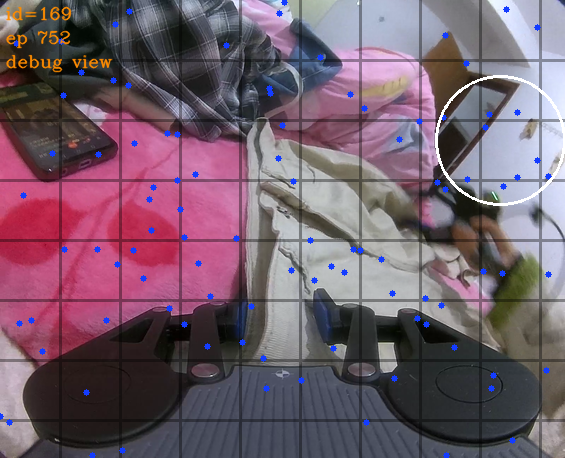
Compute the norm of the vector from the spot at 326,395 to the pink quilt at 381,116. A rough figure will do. About 0.82 meters, straight-line.
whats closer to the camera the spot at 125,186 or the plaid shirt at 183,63 The spot at 125,186 is closer to the camera.
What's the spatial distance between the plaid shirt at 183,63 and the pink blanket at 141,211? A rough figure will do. Close to 0.17 meters.
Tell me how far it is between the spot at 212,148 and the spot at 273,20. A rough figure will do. roughly 0.37 meters
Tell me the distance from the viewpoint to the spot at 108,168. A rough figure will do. Somewhere near 0.16 meters.
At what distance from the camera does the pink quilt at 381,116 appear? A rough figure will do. 0.72 meters, roughly.
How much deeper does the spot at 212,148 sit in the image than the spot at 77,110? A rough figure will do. Close to 0.12 meters.
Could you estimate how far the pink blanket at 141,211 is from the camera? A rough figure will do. 0.15 meters from the camera.
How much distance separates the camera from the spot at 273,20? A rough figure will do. 0.42 meters from the camera.
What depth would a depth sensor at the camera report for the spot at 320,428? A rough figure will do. Its depth is about 0.04 meters.
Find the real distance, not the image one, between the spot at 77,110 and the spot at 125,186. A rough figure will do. About 0.11 meters.
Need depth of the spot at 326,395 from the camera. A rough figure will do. Around 0.05 meters.
